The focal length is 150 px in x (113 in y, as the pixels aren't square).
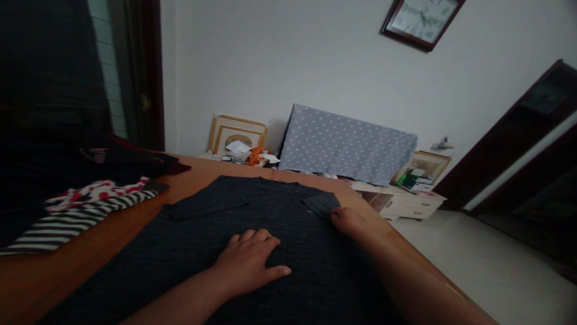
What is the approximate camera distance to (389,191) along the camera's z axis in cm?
163.5

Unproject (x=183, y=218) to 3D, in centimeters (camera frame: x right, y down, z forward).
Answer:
(-26.3, 18.7, 39.0)

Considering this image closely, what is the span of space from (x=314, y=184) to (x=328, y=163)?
81.2 cm

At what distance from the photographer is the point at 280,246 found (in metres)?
0.359

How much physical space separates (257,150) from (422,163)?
6.936 ft

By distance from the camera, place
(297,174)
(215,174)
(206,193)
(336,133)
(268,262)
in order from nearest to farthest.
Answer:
1. (268,262)
2. (206,193)
3. (215,174)
4. (297,174)
5. (336,133)

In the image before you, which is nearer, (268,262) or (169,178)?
(268,262)

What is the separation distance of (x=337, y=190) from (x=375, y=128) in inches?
40.52

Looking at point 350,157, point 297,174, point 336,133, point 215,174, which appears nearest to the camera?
point 215,174

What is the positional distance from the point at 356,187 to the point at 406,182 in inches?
36.05

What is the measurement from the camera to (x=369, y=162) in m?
1.555

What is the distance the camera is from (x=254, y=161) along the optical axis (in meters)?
1.334

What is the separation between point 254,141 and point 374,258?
1.413 m

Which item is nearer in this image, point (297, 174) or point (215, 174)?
point (215, 174)

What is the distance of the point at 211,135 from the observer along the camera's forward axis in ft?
4.975

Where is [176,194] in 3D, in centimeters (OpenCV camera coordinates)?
(-34.0, 12.8, 47.7)

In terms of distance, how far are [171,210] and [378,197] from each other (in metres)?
1.797

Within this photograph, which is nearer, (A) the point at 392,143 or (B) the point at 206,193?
(B) the point at 206,193

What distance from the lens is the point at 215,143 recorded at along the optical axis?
1514 millimetres

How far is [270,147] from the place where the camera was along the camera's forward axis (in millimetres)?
1499

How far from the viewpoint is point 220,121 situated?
1.453m

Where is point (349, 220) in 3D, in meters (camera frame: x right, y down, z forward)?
(0.163, 0.202, 0.397)

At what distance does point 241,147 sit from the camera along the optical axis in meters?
1.439
